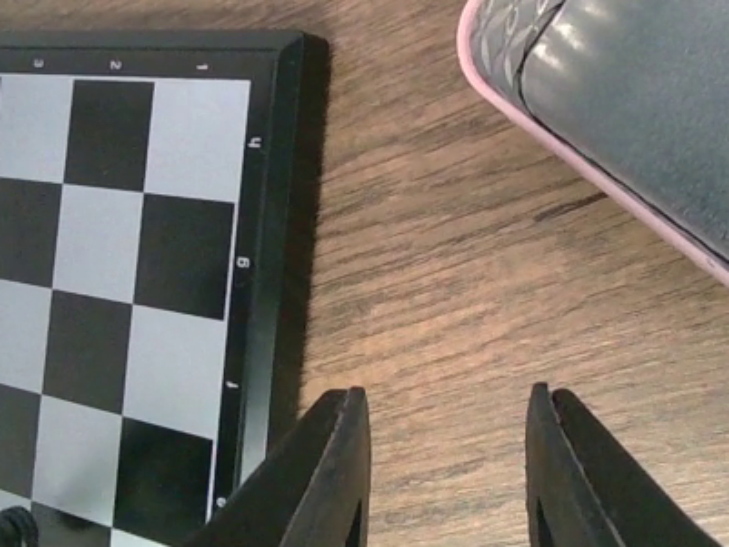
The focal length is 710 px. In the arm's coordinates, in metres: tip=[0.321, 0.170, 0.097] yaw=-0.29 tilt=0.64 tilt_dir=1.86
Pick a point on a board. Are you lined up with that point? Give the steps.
Board: pixel (84, 204)
Spot straight below the gripper: (574, 347)
Offset right in the picture ≈ -0.140 m
Offset up in the picture ≈ 0.035 m
Picture right, in the arm's axes = (cos(yaw), sin(yaw)) = (cos(-0.29), sin(-0.29)) = (0.958, -0.286)
Picture up, in the arm's axes = (-sin(yaw), cos(yaw)) = (0.286, 0.958)
Move = offset right × picture right + offset up × picture up = -0.140 × (0.958, -0.286) + 0.035 × (0.286, 0.958) = (-0.124, 0.074) m
New position = tip + move = (0.321, 0.170) + (-0.124, 0.074) = (0.197, 0.244) m
Distance to move = √((-0.124)² + 0.074²) = 0.144 m
Lined up (within 0.02 m)? 0.144 ≥ 0.02, so no
